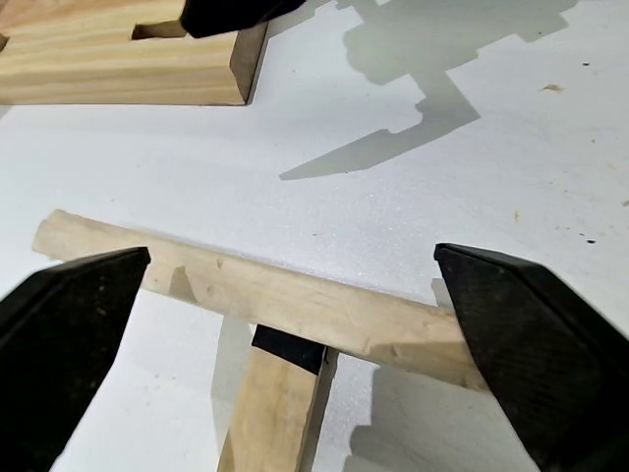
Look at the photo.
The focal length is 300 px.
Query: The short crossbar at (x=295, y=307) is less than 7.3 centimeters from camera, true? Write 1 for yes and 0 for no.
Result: 0
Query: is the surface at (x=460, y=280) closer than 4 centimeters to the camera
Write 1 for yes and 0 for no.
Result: 0
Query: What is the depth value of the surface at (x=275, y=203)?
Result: It's 15.0 centimeters away.
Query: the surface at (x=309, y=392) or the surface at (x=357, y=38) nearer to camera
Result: The surface at (x=309, y=392) is in front.
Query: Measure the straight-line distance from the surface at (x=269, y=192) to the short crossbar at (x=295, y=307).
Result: That's roughly 7.1 centimeters.
